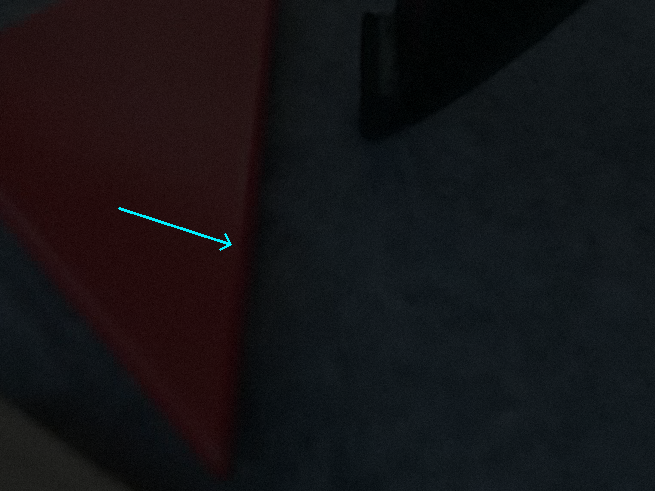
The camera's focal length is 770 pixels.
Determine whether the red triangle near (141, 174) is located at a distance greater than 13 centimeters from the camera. No.
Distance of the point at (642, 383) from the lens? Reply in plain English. 9.7 centimeters from the camera.
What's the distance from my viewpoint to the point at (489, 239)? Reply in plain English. It's roughly 10.6 centimeters from the lens.
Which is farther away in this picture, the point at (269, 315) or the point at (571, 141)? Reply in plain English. The point at (571, 141) lies farther out.
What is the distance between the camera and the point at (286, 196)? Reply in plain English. Close to 10.7 centimeters.
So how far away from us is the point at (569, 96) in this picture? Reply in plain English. The point at (569, 96) sits about 12.2 centimeters away.
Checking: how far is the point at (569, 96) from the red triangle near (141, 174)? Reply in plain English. They're about 6.8 centimeters apart.
